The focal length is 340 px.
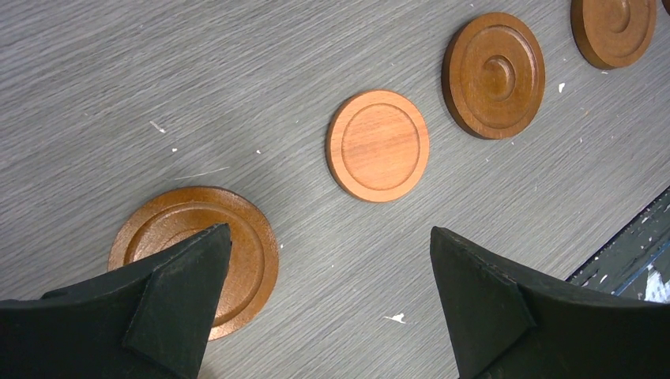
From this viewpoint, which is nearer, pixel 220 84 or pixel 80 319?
pixel 80 319

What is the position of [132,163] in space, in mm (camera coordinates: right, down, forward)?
(-132, -18, 221)

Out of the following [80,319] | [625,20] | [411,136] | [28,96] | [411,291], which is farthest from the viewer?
[625,20]

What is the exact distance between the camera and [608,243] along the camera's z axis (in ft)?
1.288

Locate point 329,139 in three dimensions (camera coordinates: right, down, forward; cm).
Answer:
(-0.4, -4.0, 26.0)

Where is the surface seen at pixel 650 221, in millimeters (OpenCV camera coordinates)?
(386, 36, 412)

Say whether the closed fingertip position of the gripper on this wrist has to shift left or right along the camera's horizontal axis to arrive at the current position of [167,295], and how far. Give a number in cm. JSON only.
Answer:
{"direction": "left", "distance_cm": 4.4}

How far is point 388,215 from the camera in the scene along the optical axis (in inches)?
11.39

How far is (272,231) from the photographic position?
0.249m

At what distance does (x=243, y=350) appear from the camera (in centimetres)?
26.0

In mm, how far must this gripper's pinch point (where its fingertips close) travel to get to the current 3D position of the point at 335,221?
124

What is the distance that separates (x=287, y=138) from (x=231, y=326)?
143 mm

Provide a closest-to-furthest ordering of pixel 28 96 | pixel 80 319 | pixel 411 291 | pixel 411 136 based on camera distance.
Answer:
pixel 80 319
pixel 28 96
pixel 411 136
pixel 411 291

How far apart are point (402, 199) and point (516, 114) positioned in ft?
0.445

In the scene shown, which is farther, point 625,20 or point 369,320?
point 625,20

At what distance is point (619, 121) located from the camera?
375mm

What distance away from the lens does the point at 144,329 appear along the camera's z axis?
3.28 inches

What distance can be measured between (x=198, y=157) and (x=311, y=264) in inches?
4.60

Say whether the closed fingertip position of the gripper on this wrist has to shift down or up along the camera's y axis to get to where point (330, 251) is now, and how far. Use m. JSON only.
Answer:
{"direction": "down", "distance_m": 0.030}

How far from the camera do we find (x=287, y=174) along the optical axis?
0.256m

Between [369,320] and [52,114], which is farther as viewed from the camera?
[369,320]

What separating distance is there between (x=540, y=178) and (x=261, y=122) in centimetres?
28.1

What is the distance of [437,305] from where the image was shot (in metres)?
0.317

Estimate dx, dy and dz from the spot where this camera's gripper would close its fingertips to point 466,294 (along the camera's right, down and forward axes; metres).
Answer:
(0.045, 0.015, -0.041)

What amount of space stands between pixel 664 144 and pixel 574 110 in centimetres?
15.9

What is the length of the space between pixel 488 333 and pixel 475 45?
266 millimetres

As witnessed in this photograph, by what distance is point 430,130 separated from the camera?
0.965ft
